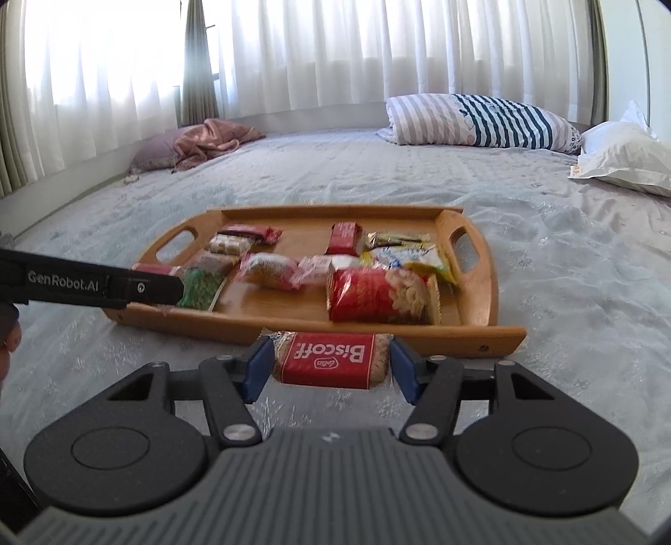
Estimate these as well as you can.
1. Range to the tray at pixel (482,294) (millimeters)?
227 mm.
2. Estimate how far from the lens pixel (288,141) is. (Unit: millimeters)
1322 mm.
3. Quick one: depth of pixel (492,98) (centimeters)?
119.4 cm.
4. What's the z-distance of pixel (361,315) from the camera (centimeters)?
21.4 cm.
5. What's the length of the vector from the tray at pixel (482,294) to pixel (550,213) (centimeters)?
29.8 cm.
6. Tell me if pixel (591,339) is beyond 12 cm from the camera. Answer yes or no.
Yes.
